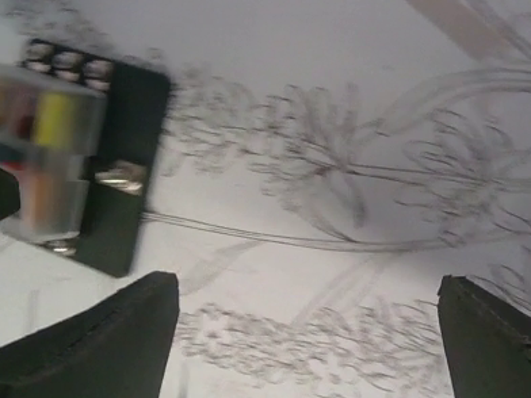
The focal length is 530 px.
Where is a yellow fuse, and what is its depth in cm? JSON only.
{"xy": [54, 125], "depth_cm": 19.3}
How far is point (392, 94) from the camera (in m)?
0.186
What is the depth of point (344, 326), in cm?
19.9
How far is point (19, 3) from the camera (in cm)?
22.5
